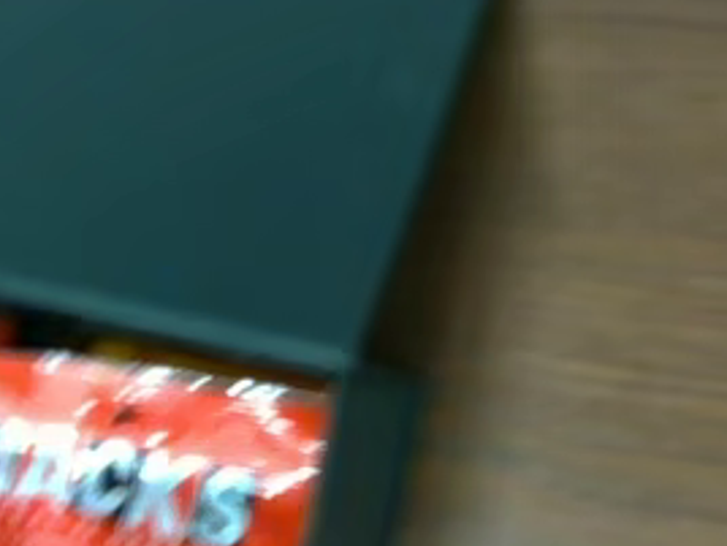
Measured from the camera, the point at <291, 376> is 232mm away.
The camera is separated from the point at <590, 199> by 283mm.
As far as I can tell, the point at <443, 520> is 282mm from the camera.
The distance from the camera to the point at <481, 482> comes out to 280mm.
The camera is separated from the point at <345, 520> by 229mm.
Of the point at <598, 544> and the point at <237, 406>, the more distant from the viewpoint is the point at <598, 544>.
